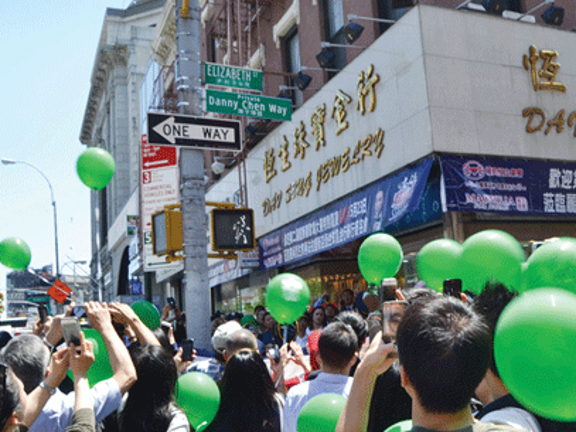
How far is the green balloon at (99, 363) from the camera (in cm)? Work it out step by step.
Edges: (82, 327), (96, 384)
True size ≈ 35.6 cm
Size in pixels = sqrt((96 - 82)^2 + (384 - 327)^2) = 59 px
Focal length ≈ 590 px
Distance from the camera = focal length * true size / size in pixels = 590 * 35.6 / 59 = 356.0 cm
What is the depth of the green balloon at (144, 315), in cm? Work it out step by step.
Edges: (137, 300), (159, 327)
True size ≈ 29.0 cm
Size in pixels = sqrt((159 - 137)^2 + (327 - 300)^2) = 35 px
Distance from the camera = focal length * true size / size in pixels = 590 * 29.0 / 35 = 488.9 cm
